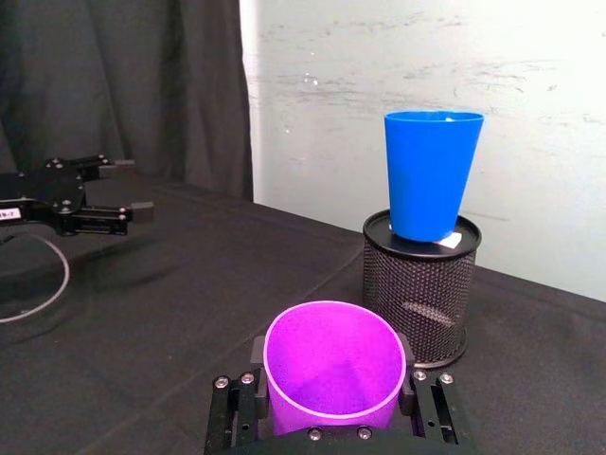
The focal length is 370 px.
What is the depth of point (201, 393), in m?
0.260
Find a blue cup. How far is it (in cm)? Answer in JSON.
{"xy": [432, 175], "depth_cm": 23.2}
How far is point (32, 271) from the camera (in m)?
0.424
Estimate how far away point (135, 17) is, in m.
0.732
